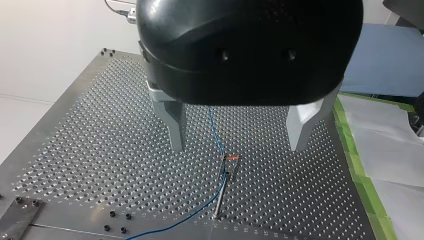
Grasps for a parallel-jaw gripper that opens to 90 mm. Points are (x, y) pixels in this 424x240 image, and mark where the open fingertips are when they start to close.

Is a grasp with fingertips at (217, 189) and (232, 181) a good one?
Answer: Yes

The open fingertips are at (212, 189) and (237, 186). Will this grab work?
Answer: Yes

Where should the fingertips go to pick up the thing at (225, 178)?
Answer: [[214, 184], [233, 184]]

